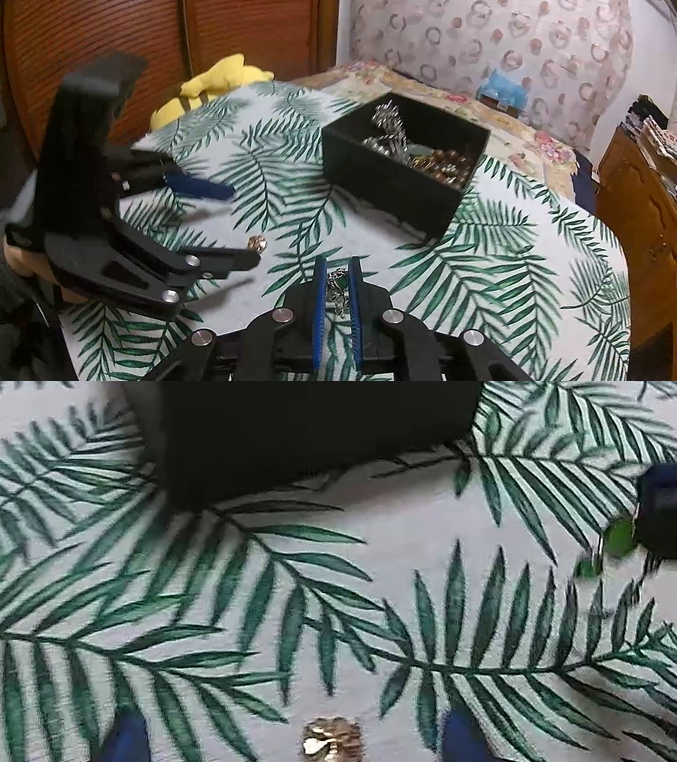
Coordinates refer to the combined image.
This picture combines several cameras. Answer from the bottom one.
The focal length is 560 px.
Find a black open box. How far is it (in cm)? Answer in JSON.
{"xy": [296, 407], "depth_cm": 17.4}
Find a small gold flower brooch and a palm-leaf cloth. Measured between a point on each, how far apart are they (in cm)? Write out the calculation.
Small gold flower brooch: at (333, 745), depth ≈ 13.3 cm
Palm-leaf cloth: at (23, 590), depth ≈ 16.3 cm
Offset in the image plane ≈ 10.3 cm
Depth offset = 16.3 - 13.3 = 3.0 cm
Straight-line distance = √(offset in the image plane² + depth offset²) = √(10.3² + 3.0²) = 10.7 cm
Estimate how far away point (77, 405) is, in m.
0.232
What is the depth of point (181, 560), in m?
0.175
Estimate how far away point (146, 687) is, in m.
0.145
